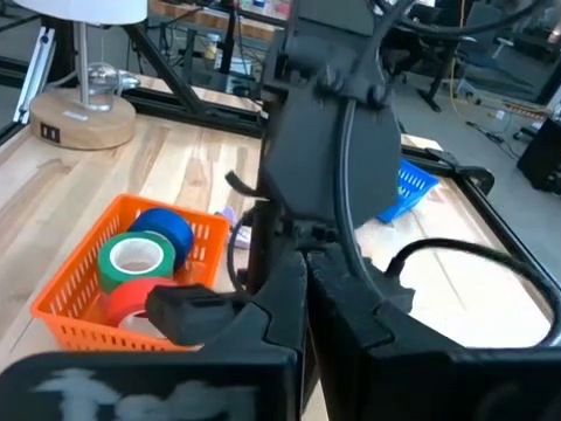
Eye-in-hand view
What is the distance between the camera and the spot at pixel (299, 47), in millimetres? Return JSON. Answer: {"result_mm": 195}
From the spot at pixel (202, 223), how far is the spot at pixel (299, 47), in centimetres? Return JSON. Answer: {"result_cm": 22.4}
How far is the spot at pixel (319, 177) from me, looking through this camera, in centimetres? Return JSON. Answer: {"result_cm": 17.1}
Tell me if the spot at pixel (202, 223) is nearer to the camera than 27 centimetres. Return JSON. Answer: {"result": false}
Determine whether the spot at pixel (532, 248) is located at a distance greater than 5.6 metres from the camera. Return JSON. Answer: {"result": false}
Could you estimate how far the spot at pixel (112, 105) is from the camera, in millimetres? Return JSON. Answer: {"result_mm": 569}
